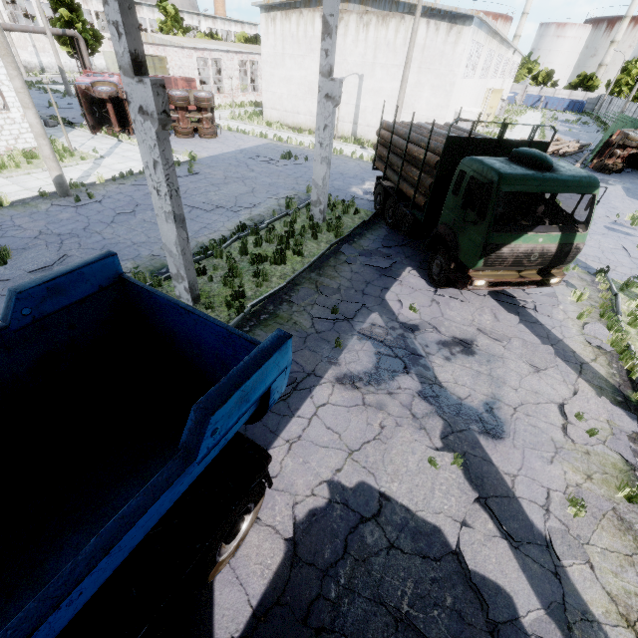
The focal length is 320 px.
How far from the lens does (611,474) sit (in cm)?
577

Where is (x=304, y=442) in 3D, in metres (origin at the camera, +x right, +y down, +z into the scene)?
(-0.26, 2.23, 5.78)

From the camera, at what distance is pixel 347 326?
8.36 metres

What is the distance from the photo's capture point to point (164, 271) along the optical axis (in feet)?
31.7

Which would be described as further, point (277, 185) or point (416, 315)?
point (277, 185)

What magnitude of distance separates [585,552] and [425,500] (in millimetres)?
2334

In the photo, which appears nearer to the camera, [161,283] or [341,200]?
[161,283]

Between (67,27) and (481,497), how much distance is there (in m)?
55.2

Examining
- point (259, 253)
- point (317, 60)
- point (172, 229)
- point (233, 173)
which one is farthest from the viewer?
point (317, 60)

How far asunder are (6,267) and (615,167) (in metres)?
36.4

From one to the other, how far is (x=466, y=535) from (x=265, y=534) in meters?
2.97

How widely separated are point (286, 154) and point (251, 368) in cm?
2098

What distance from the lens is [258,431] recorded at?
19.3ft

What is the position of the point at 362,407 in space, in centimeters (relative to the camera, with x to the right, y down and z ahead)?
(88, 179, 646)

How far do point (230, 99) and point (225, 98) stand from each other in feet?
2.75

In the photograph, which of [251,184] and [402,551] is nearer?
[402,551]

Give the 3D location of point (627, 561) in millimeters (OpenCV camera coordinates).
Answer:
(4571, 3597, 4727)

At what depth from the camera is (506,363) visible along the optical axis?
7762 mm

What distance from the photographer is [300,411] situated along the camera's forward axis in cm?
627

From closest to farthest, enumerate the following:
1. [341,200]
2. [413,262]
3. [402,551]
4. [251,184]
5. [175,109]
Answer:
[402,551] < [413,262] < [341,200] < [251,184] < [175,109]

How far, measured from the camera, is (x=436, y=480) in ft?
17.6

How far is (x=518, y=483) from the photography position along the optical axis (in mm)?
5496

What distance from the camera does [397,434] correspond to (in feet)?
19.7
